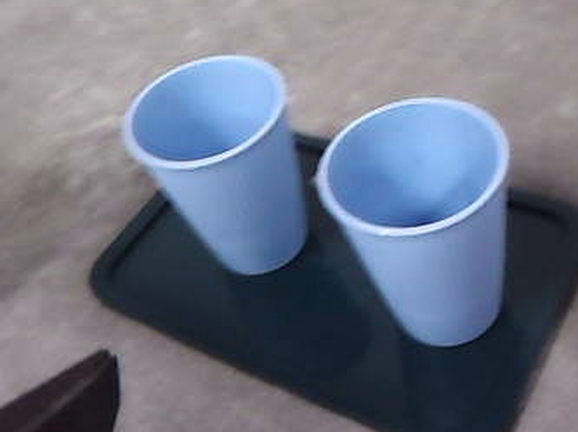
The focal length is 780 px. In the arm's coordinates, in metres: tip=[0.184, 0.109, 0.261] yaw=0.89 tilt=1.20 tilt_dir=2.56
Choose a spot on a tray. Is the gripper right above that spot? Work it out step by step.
Tray: at (330, 337)
Going straight down, the gripper lands: below the picture
Gap right in the picture: about -0.072 m
Gap up in the picture: about 0.177 m
Picture right, in the arm's axes = (cos(yaw), sin(yaw)) = (cos(0.89), sin(0.89)) = (0.629, 0.777)
Picture up, in the arm's axes = (-sin(yaw), cos(yaw)) = (-0.777, 0.629)
Move = gap right * picture right + gap up * picture up = -0.072 * (0.629, 0.777) + 0.177 * (-0.777, 0.629) = (-0.183, 0.055) m
Target = tip + move = (0.184, 0.109) + (-0.183, 0.055) = (0.001, 0.164) m
Distance to move = sqrt((-0.183)^2 + 0.055^2) = 0.191 m
Lined up (within 0.02 m)? 0.191 >= 0.02, so no
